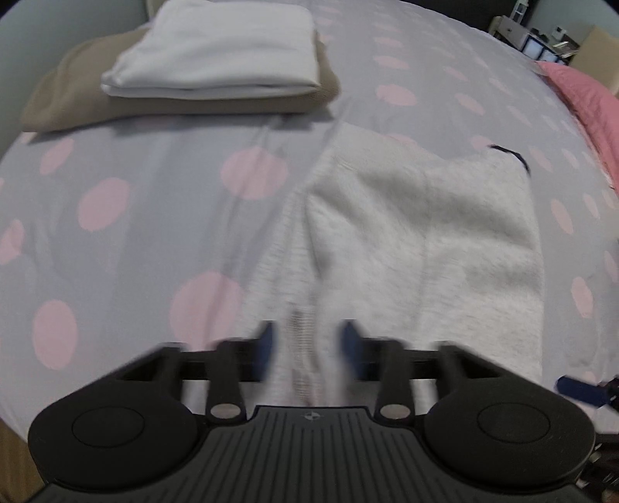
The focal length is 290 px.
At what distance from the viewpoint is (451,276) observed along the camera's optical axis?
170 mm

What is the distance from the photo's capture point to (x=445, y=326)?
6.25 inches

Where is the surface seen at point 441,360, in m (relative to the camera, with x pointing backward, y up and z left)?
(-0.083, -0.034, -0.041)

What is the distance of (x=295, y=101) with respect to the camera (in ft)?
0.939

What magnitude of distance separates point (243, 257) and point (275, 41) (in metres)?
0.257

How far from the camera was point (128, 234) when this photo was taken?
228 millimetres

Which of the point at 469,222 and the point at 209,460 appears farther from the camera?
the point at 469,222

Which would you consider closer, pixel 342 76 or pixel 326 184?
pixel 326 184

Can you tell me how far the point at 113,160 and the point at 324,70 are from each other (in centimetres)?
27.3

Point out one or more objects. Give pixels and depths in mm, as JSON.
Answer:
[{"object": "grey sweatshirt", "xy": [426, 232], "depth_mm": 178}, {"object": "polka-dot bedspread", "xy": [155, 201], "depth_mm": 247}]

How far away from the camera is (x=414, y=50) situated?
502 mm

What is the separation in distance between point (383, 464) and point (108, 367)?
0.232 m

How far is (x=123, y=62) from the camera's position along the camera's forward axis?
0.208 m

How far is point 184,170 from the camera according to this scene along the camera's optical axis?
26.6 cm

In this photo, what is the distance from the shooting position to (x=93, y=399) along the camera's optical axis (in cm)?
5.1

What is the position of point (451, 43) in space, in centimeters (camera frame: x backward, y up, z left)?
(-59.7, 63.8, -40.7)

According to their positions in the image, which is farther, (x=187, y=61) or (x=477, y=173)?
(x=187, y=61)

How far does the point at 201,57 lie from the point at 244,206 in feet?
0.601
